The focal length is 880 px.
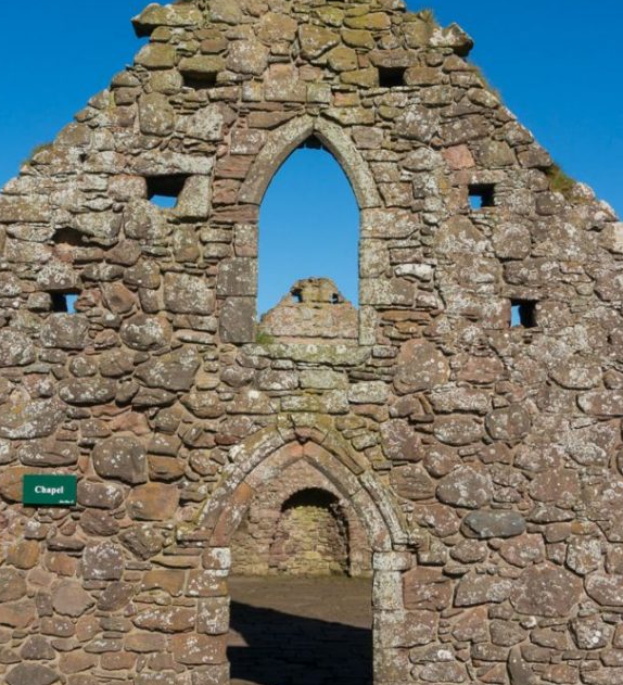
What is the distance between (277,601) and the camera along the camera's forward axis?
56.0ft

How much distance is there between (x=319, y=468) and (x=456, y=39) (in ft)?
13.9

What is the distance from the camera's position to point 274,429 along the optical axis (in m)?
7.75

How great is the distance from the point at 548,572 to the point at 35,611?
4.45 meters

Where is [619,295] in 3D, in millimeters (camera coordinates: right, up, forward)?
(2833, 432, 8039)

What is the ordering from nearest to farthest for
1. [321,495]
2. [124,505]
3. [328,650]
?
[124,505] → [328,650] → [321,495]

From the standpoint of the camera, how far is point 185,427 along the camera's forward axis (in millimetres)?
7767

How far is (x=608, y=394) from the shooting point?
7.94 meters

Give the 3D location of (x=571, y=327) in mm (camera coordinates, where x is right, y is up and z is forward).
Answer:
(2380, 141, 8002)

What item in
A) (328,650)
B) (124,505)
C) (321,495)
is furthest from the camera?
(321,495)

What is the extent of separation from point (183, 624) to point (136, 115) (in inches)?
180

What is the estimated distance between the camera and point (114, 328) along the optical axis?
25.9 ft

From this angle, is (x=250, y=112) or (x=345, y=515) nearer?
(x=250, y=112)

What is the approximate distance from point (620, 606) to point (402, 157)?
14.6ft

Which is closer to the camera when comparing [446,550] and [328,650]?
[446,550]

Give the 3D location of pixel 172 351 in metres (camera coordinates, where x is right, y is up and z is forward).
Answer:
(-1.24, -0.08, 7.85)

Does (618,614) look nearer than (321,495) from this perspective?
Yes

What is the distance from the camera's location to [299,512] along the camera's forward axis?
2116 cm

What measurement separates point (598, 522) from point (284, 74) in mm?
5008

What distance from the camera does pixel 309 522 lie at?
21.1 m

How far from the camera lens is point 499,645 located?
7.63 metres

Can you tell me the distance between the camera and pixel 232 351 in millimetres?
7875

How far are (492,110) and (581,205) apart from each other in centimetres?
122
